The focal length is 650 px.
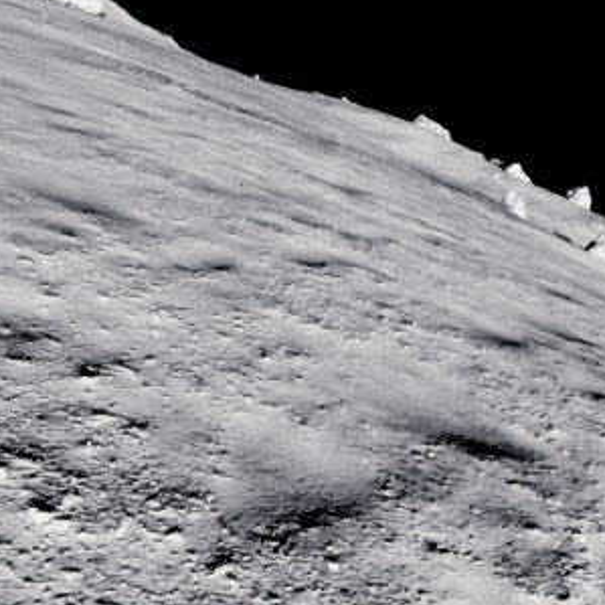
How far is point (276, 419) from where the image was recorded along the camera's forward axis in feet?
13.4

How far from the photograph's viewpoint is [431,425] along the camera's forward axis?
466cm

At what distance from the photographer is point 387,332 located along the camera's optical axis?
19.8 ft

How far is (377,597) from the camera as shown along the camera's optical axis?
3.05 m

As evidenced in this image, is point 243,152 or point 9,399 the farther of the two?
point 243,152

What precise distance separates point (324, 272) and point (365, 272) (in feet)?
2.43

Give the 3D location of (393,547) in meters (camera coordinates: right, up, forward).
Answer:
(0.47, -1.21, 3.38)

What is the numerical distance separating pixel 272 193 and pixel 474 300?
3.44 m

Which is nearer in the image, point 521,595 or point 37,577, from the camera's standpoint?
point 37,577

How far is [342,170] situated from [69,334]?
1009 centimetres

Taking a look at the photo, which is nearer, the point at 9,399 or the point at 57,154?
the point at 9,399

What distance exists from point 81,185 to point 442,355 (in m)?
4.05

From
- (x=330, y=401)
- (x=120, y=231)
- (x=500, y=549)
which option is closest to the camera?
(x=500, y=549)

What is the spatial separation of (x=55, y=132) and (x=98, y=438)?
614 cm

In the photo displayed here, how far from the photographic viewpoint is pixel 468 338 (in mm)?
6633

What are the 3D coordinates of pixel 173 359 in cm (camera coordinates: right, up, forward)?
(-82, -34, 432)

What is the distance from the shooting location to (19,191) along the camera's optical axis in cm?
601

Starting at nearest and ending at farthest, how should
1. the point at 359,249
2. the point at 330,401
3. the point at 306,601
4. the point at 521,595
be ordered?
1. the point at 306,601
2. the point at 521,595
3. the point at 330,401
4. the point at 359,249

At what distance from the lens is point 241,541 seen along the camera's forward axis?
3.10 m

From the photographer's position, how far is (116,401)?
12.2ft

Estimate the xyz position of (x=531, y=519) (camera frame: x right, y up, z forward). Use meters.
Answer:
(1.39, -1.28, 3.99)

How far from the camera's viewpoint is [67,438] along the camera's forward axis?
3328 millimetres

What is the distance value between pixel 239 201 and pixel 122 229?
2.68 m
